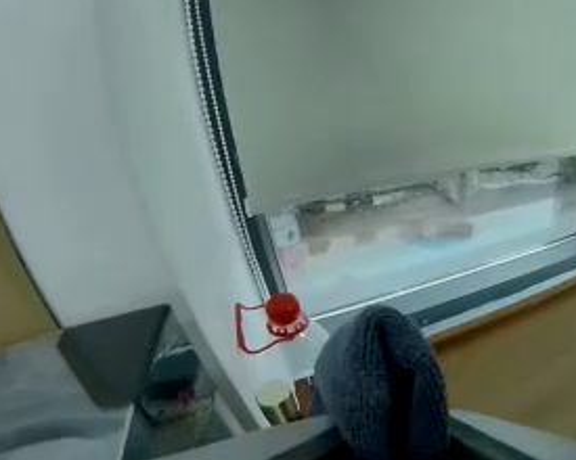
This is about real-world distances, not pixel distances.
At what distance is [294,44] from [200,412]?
358 mm

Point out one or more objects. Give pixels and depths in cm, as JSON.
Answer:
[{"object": "cloth", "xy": [384, 396], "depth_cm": 7.2}]

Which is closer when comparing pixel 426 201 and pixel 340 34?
pixel 340 34

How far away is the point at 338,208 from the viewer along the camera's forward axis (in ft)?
2.741

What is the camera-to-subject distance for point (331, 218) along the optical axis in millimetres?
842

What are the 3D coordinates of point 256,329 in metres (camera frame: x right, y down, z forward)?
(-0.032, 0.094, 0.302)

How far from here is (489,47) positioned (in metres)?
0.340

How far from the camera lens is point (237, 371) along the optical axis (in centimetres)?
25.0

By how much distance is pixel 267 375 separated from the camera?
274 millimetres

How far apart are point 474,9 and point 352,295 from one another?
605mm

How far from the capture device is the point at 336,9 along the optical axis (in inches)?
12.88

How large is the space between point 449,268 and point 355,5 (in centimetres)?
61.2

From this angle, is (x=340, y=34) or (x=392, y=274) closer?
(x=340, y=34)

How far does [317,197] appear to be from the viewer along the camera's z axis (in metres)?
0.406

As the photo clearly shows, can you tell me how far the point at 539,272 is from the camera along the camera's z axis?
23.65 inches

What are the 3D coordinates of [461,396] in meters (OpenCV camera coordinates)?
(0.128, 0.132, 0.200)

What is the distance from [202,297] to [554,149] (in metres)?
0.548

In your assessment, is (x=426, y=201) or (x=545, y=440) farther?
(x=426, y=201)
